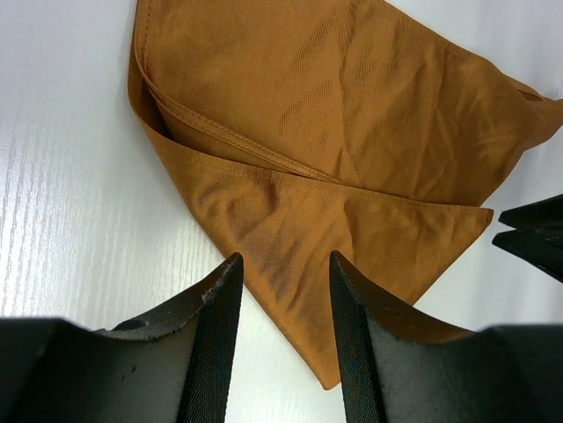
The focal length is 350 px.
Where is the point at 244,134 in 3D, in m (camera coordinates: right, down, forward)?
(-0.027, -0.051, 0.221)

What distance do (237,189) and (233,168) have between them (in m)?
0.013

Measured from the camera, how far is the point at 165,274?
0.211 metres

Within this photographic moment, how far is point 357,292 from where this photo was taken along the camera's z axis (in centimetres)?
9.9

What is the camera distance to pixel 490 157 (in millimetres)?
357

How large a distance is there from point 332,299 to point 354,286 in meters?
0.030

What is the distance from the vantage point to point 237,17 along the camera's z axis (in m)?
0.207

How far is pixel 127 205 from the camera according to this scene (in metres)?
0.194

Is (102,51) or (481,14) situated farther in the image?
(481,14)

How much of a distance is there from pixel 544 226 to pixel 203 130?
0.293 metres

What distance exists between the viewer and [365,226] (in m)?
0.284

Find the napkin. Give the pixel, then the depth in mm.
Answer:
(352,132), 266 mm

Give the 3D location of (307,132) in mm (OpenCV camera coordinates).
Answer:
(15, -58, 246)

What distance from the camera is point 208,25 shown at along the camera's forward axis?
20.0 cm

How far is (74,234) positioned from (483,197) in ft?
1.211

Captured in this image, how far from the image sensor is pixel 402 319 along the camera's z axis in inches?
3.12

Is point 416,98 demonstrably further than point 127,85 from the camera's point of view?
Yes

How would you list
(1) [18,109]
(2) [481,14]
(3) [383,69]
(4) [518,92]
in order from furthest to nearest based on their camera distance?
(4) [518,92], (2) [481,14], (3) [383,69], (1) [18,109]
